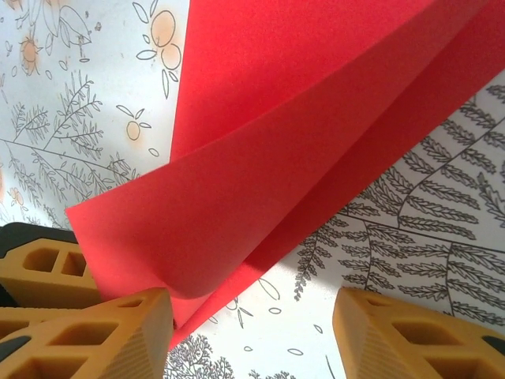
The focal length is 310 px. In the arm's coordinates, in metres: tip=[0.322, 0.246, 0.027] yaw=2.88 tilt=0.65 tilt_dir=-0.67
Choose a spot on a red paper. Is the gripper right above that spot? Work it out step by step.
Red paper: at (232, 195)
Where the gripper would land: (277, 283)
Gap right in the picture ≈ 0.002 m
Gap up in the picture ≈ 0.036 m
Picture right, in the arm's axes = (cos(yaw), sin(yaw)) = (cos(2.88), sin(2.88)) = (-0.966, 0.259)
Picture up, in the arm's axes = (-sin(yaw), cos(yaw)) = (-0.259, -0.966)
Move = gap right × picture right + gap up × picture up = 0.002 × (-0.966, 0.259) + 0.036 × (-0.259, -0.966) = (-0.011, -0.034) m
New position = tip + move = (0.322, 0.246) + (-0.011, -0.034) = (0.311, 0.212) m
Length of the move = √((-0.011)² + (-0.034)²) = 0.036 m
Lined up (within 0.02 m)? 0.036 ≥ 0.02, so no
